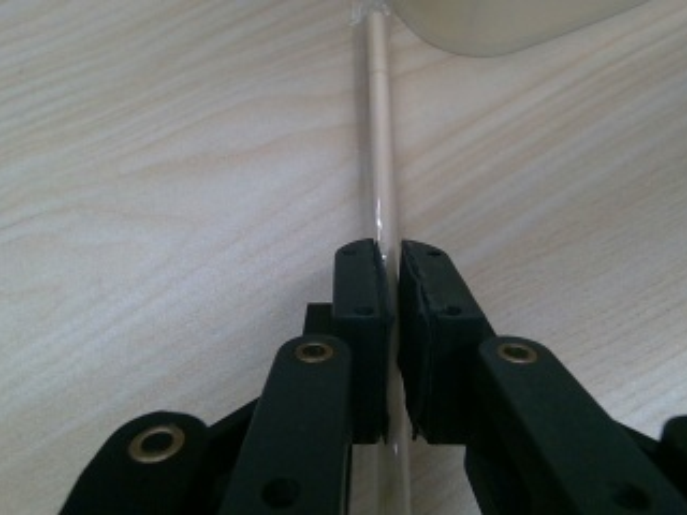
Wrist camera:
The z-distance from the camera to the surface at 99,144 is 140 mm.
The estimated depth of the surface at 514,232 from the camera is 124 mm.
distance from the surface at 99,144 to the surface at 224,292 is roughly 64 mm
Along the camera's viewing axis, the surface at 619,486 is 48 mm out.
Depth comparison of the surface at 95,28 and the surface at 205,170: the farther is the surface at 95,28.
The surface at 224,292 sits 120 mm from the camera.
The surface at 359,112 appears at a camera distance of 142 mm.
